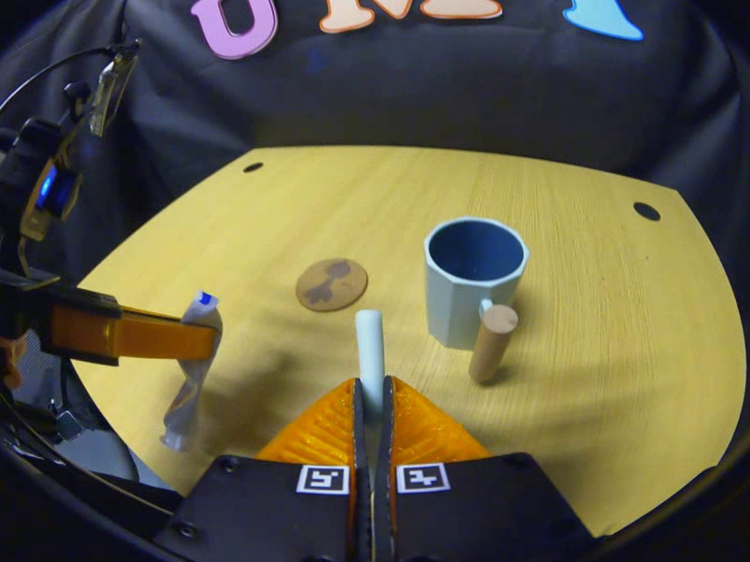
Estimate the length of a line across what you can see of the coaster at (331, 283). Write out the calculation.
True size: about 7.5 cm
Opposite edges: (296, 285), (367, 285)
Size in pixels = 367 - 296 = 71 px
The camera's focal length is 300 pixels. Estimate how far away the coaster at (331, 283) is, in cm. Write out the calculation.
Depth = focal length * true size / size in pixels = 300 * 7.5 / 71 = 31.7 cm
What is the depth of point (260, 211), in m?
0.469
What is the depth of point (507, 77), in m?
0.424
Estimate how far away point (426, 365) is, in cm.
21.6
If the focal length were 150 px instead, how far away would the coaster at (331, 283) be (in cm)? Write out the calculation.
Depth = focal length * true size / size in pixels = 150 * 7.5 / 71 = 15.8 cm
